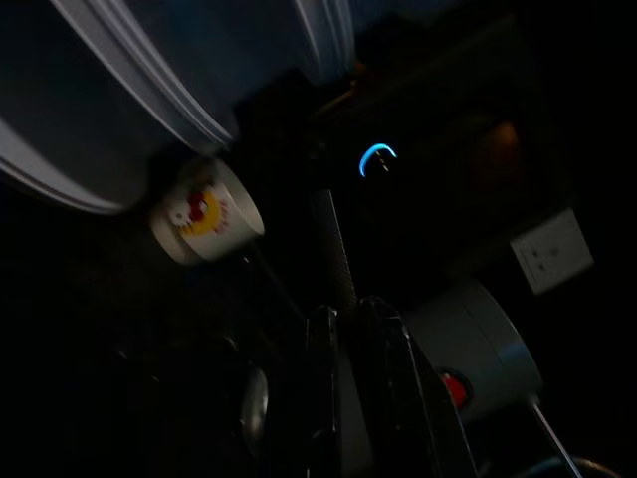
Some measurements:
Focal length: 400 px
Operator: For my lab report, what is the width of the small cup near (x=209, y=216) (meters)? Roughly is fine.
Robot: Approximately 0.10 meters
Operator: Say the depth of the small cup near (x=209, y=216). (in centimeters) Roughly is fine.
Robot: Approximately 36 centimeters
